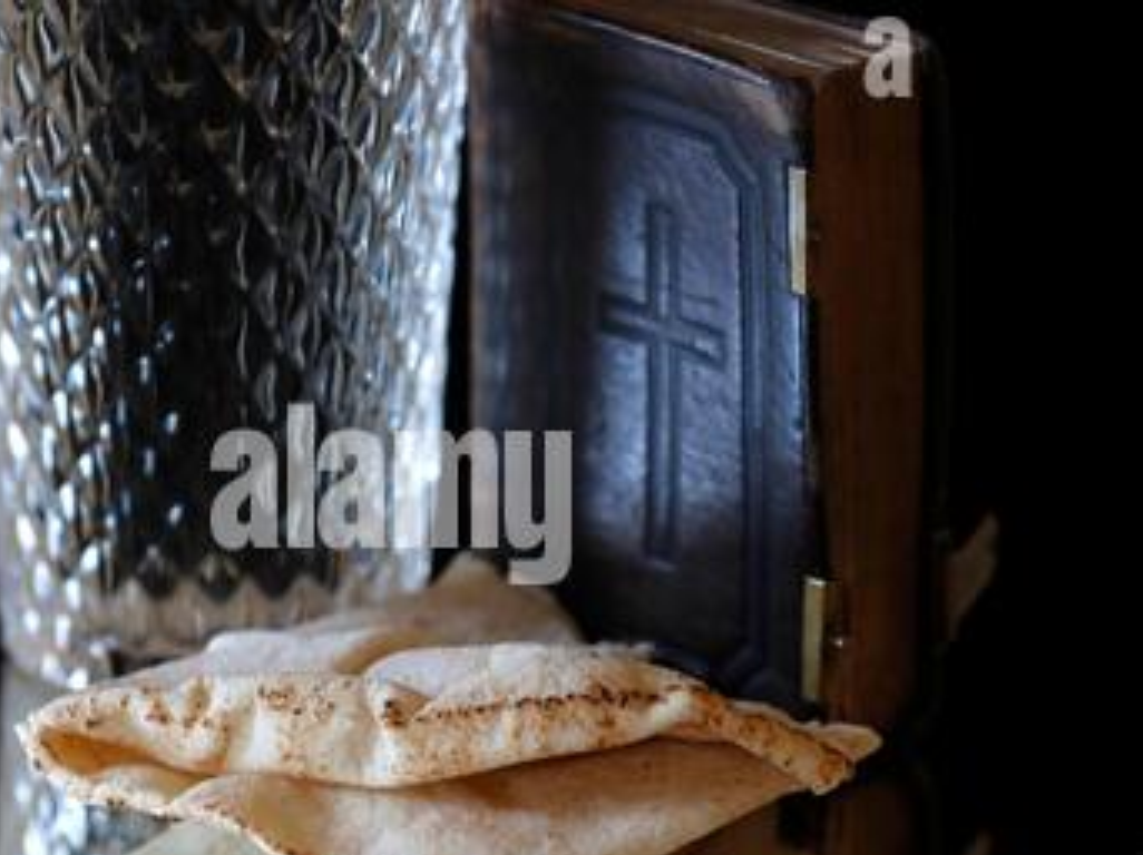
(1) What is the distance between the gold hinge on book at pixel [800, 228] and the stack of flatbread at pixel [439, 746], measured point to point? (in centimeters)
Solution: 11.3 centimeters
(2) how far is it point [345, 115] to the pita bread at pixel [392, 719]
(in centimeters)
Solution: 14.2 centimeters
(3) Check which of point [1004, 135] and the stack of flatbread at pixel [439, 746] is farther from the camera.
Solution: point [1004, 135]
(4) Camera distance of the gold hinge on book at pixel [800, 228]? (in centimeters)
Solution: 92.0 centimeters
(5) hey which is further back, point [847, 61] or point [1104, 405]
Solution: point [1104, 405]
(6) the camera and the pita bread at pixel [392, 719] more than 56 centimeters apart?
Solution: yes
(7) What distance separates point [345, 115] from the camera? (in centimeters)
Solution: 98.1 centimeters
